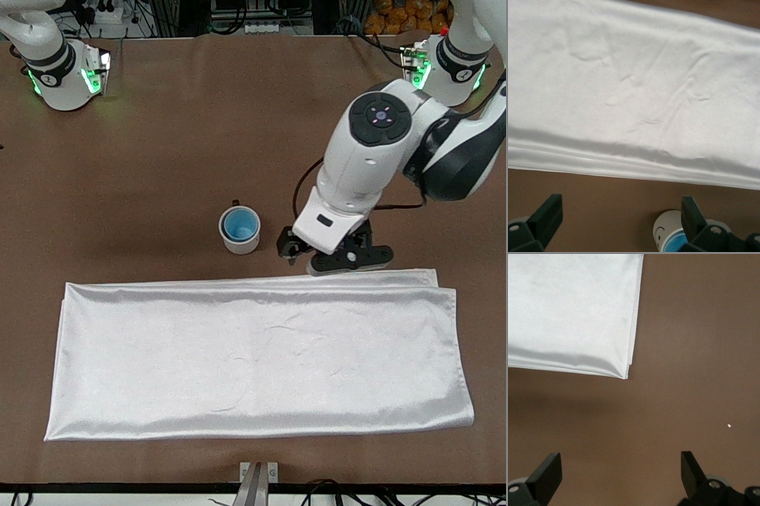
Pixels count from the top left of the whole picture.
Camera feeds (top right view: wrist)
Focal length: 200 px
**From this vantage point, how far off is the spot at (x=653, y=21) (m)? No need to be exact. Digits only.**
0.42

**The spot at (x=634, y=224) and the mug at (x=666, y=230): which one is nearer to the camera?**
mug at (x=666, y=230)

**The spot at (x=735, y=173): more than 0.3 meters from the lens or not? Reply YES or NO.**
YES.

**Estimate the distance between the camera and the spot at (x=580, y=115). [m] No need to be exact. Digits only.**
0.41

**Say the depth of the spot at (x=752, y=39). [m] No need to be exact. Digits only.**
0.45

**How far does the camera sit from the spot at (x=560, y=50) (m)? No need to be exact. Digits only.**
0.40

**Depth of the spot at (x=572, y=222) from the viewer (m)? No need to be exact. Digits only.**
0.41

